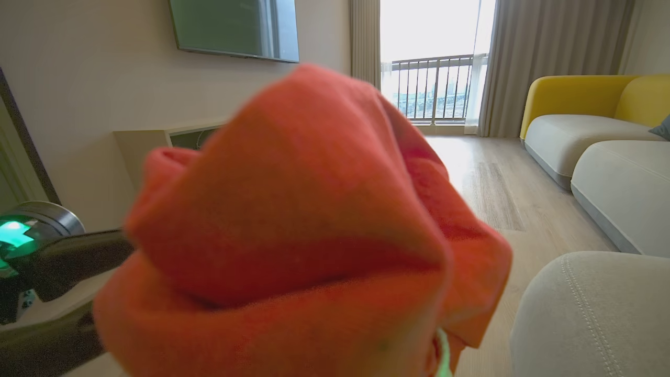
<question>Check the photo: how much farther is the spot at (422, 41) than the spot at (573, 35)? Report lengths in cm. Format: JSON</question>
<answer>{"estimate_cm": 68}</answer>
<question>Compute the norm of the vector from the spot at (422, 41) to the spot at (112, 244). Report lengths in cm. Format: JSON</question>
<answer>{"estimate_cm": 377}</answer>
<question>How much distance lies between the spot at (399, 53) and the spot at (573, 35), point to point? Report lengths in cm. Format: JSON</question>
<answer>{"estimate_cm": 178}</answer>
